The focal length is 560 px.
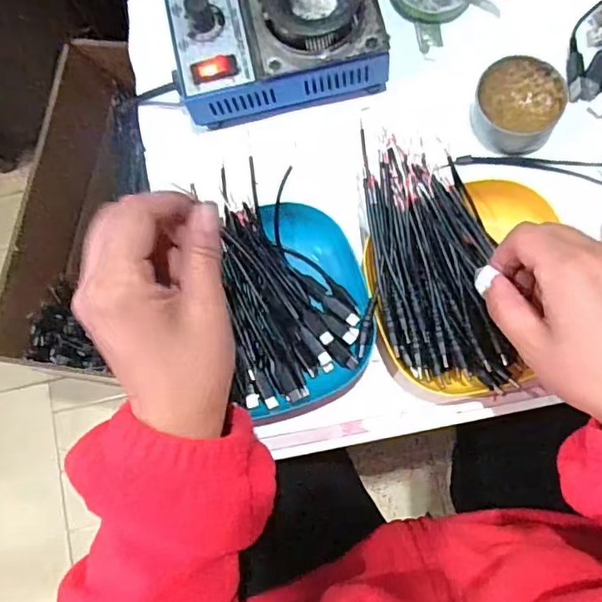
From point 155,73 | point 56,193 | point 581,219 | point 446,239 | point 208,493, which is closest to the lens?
point 208,493

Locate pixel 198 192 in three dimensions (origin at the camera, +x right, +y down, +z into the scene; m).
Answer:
(-0.068, -0.072, 0.393)

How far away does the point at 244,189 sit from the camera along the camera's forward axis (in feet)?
1.297

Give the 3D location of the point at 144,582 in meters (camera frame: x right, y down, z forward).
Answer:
(-0.076, 0.136, 0.267)

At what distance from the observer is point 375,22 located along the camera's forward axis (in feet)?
1.347

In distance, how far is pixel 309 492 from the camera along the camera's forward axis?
0.457 metres

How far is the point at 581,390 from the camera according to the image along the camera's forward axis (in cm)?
26.8

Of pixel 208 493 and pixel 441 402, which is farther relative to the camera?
pixel 441 402

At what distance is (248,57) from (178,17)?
60 mm

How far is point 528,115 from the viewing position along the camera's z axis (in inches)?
16.20

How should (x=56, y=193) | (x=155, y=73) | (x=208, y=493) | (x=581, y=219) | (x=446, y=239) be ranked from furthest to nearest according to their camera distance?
(x=56, y=193)
(x=155, y=73)
(x=581, y=219)
(x=446, y=239)
(x=208, y=493)

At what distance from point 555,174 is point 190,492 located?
34.6 cm

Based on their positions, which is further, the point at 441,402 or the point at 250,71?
the point at 250,71

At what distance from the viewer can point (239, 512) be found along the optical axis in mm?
284

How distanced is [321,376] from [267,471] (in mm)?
88

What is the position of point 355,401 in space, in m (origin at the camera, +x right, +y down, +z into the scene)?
(0.038, 0.071, 0.386)

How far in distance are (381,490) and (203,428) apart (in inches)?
25.43

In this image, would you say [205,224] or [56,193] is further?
[56,193]

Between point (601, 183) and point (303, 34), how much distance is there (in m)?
0.237

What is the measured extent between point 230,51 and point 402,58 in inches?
5.17

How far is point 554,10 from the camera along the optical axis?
0.439 m

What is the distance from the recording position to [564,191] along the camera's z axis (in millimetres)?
416

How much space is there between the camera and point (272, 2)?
40.3 centimetres
